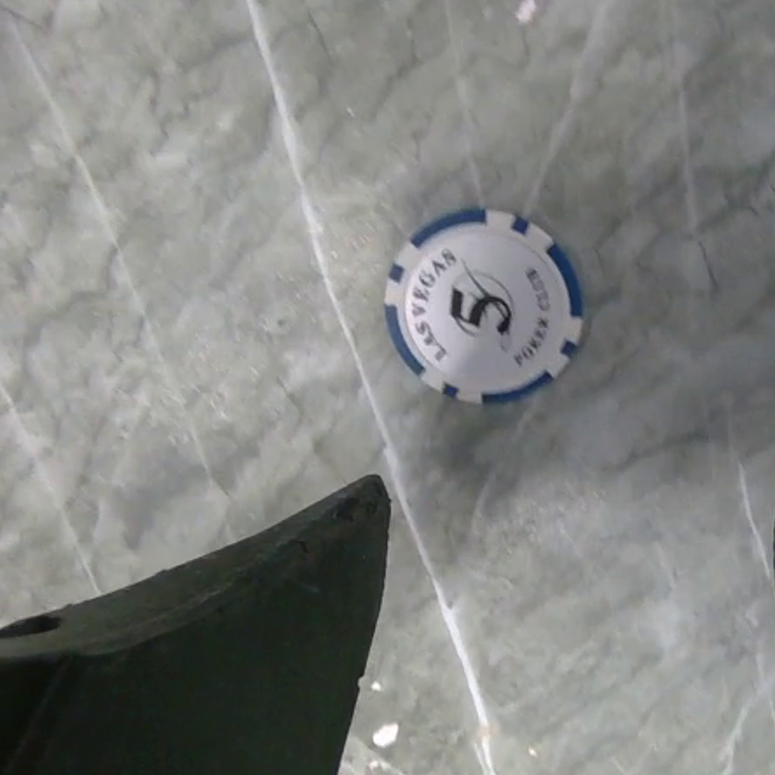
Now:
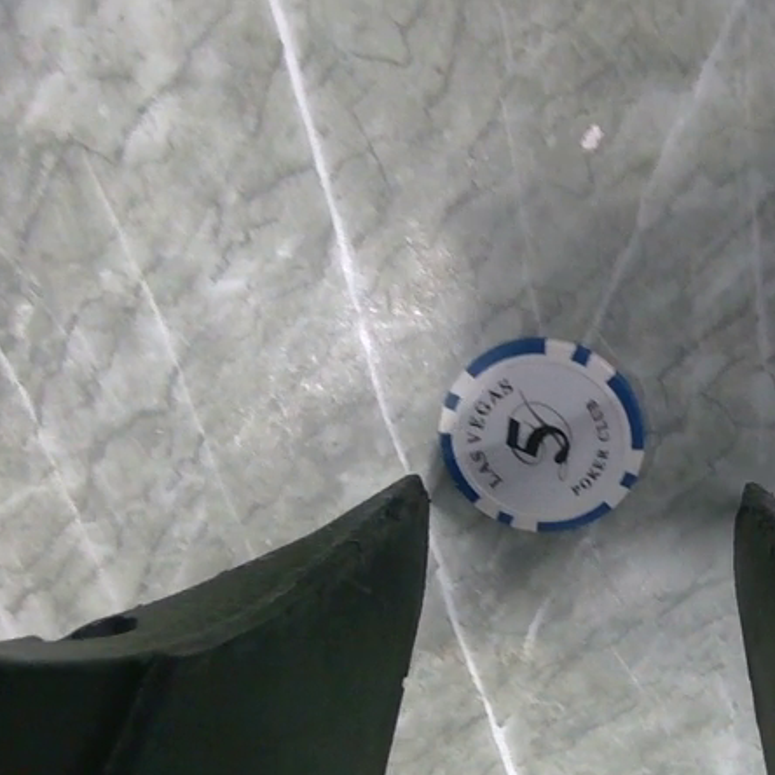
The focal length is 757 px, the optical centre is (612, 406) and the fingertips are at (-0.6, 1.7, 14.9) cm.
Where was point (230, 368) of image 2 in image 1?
[171, 245]
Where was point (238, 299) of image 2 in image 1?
[178, 173]
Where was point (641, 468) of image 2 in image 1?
[580, 337]
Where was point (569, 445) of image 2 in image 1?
[511, 315]
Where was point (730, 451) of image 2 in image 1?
[664, 318]
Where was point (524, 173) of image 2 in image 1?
[462, 45]
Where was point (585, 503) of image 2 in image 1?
[528, 373]
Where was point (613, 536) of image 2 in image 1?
[555, 407]
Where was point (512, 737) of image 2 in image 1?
[462, 617]
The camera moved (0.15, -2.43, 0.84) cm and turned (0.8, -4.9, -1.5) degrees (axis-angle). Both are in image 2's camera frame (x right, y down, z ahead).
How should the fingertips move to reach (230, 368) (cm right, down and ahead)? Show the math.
In image 1: (171, 245)
Lens distortion: small
Corrected for the turn = (171, 245) rotated by (-0.8, 4.9, 1.5) degrees = (259, 253)
Shift in y = 253 − 368 = -115 px
Pixels from centre = 253 − 406 = -153 px
Depth = (focal length × move down − pixels from centre × move ahead) ÷ shift = (757 × (-2.43) − (-153) × 0.84) ÷ (-115) = (-1839.51 − (-128.52)) ÷ (-115) = -1710.99 ÷ (-115) = 14.9 cm
Right of the camera = (x − centre x) × depth ÷ focal length = (230 − 612) × 14.9 ÷ 757 = -7.5 cm
Down from the camera = (y − centre y) × depth ÷ focal length = (368 − 406) × 14.9 ÷ 757 = -0.7 cm
Offset = (right, down, depth) − fingertips = (-7.5, -0.7, 14.9) − (-0.6, 1.7, 14.9) = (-6.9, -2.4, 0.0) cm
Would the fingertips close on that exact spot? no
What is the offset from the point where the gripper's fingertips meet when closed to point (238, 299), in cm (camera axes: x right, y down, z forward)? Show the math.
In image 1: (178, 173)
Lens distortion: small
Corrected for the turn = (178, 173) rotated by (-0.8, 4.9, 1.5) degrees = (267, 184)
Shift in y = 184 − 299 = -115 px
Pixels from centre = 184 − 406 = -222 px
Depth = (focal length × move down − pixels from centre × move ahead) ÷ shift = (757 × (-2.43) − (-222) × 0.84) ÷ (-115) = (-1839.51 − (-186.48)) ÷ (-115) = -1653.03 ÷ (-115) = 14.4 cm
Right of the camera = (x − centre x) × depth ÷ focal length = (238 − 612) × 14.4 ÷ 757 = -7.1 cm
Down from the camera = (y − centre y) × depth ÷ focal length = (299 − 406) × 14.4 ÷ 757 = -2.0 cm
Offset = (right, down, depth) − fingertips = (-7.1, -2.0, 14.4) − (-0.6, 1.7, 14.9) = (-6.5, -3.7, -0.5) cm
Would the fingertips close on that exact spot? no
